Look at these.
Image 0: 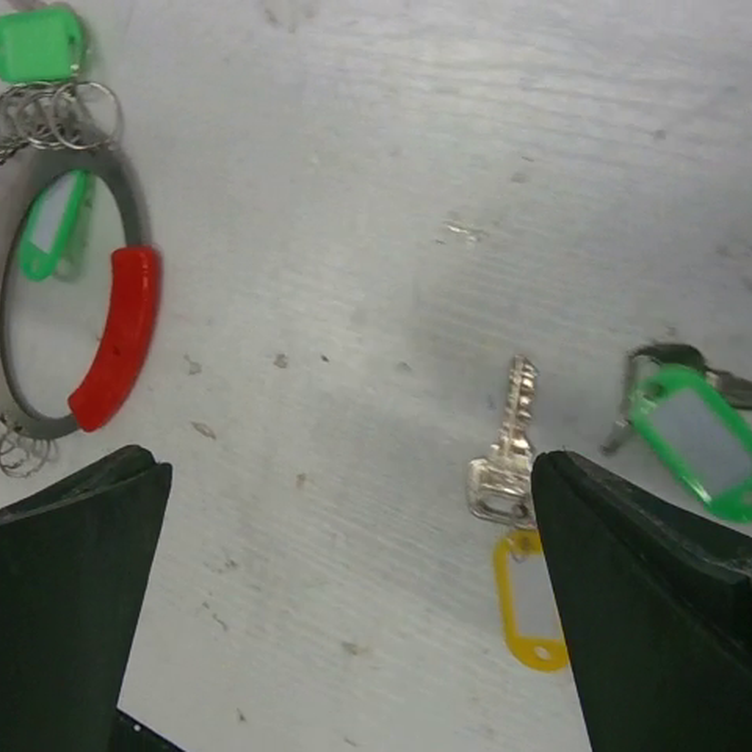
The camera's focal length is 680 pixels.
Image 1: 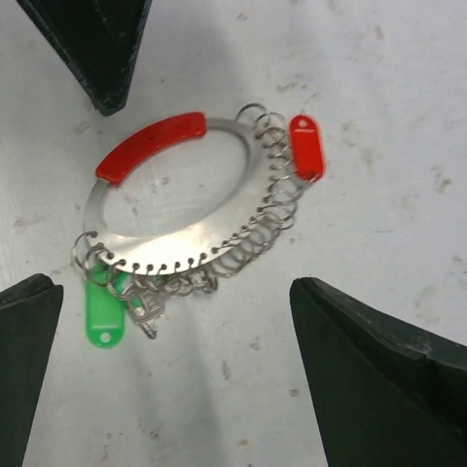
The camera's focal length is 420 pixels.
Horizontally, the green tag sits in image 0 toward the right.
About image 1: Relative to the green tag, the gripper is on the right.
